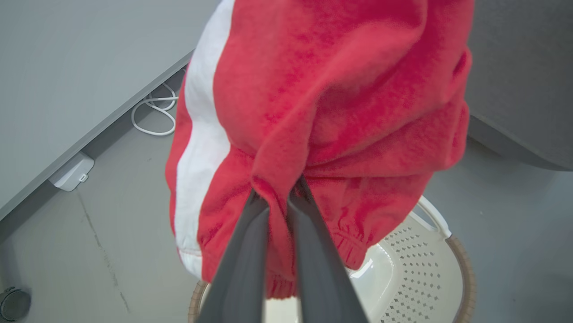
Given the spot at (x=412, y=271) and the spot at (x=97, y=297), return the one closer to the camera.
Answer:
the spot at (x=412, y=271)
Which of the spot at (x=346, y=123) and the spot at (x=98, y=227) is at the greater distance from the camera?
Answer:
the spot at (x=98, y=227)
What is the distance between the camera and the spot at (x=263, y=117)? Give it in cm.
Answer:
around 8.8 cm
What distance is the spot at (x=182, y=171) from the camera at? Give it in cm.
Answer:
around 11.7 cm
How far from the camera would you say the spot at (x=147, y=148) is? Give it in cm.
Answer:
around 53.9 cm
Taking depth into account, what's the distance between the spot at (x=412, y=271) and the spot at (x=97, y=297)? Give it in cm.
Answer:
around 57.6 cm
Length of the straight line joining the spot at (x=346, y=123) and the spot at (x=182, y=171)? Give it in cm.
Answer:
around 8.8 cm
